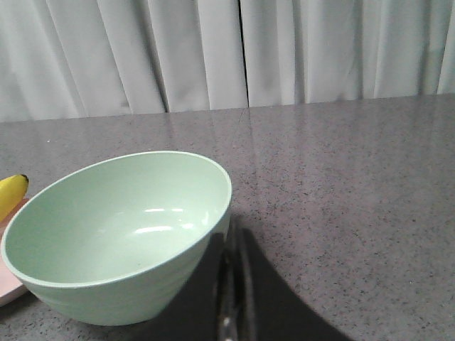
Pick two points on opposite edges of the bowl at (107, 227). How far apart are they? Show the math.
Actual size ≈ 19.3 cm
Opposite edges: (52, 307), (180, 152)
Size in the image = √((180 − 52)² + (307 − 152)²) = 201 px
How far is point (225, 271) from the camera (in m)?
0.091
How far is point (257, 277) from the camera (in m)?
0.083
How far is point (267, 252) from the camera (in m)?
0.374
